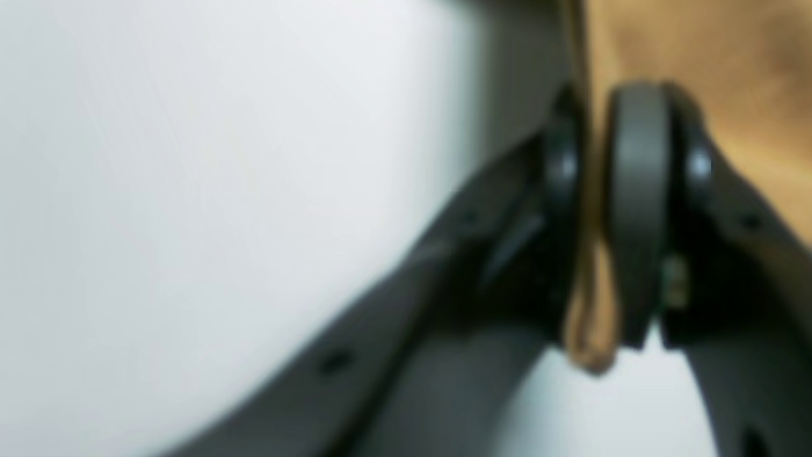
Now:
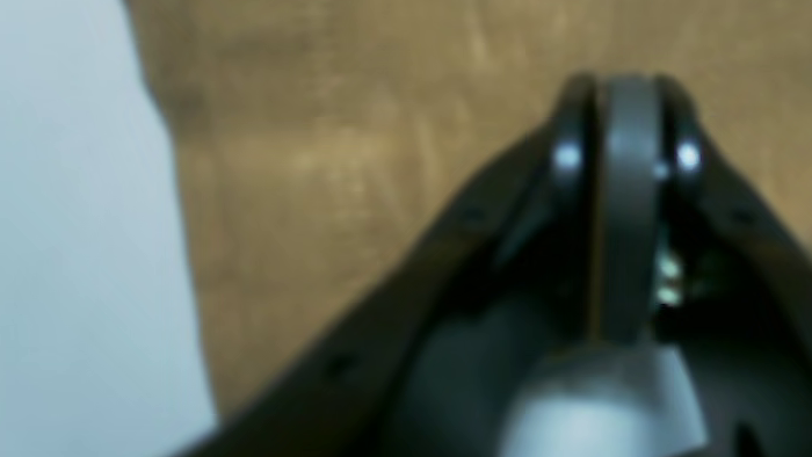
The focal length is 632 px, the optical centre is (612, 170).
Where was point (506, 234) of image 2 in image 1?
on the gripper
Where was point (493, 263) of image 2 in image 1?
on the gripper
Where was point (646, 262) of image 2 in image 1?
on the gripper
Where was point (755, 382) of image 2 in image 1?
on the gripper
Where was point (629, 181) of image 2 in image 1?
moved
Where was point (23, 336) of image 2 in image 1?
out of view
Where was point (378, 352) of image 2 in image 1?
on the gripper
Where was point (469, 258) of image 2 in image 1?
on the gripper
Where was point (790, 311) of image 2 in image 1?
on the gripper
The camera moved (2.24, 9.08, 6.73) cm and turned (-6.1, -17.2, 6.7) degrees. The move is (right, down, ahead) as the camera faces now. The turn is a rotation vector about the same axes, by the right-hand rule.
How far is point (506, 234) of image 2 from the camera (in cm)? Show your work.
Match in image 1: it moves with the camera, so can't triangulate
Depth by eye ~ 8.7 cm
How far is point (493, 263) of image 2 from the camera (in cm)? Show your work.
Match in image 1: it moves with the camera, so can't triangulate
Depth by eye ~ 8.3 cm
